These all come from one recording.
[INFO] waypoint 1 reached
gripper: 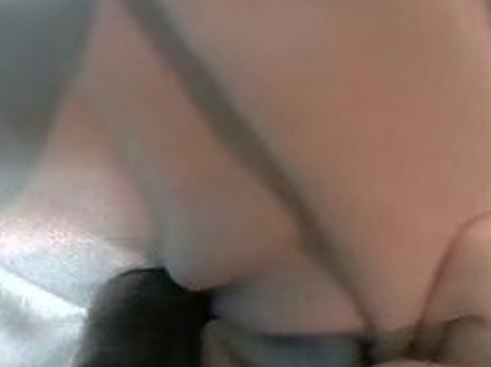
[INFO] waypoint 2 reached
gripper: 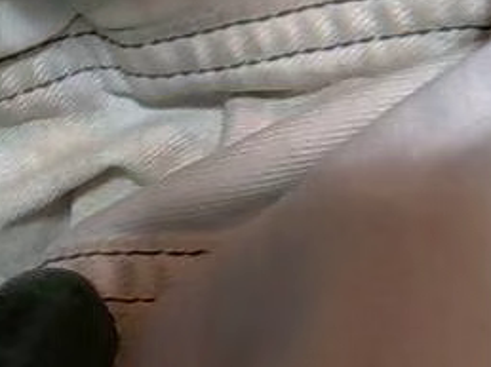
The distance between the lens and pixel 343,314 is 7 cm.
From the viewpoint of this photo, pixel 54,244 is 11 cm away.
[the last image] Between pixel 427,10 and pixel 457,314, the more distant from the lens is pixel 427,10.
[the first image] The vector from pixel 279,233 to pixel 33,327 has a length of 3 cm.
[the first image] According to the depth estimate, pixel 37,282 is 9 cm from the camera.
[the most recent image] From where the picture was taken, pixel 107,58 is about 11 cm away.
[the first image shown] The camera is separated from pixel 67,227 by 9 cm.
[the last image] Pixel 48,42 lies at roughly 11 cm from the camera.
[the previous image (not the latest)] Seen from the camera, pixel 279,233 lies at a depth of 8 cm.
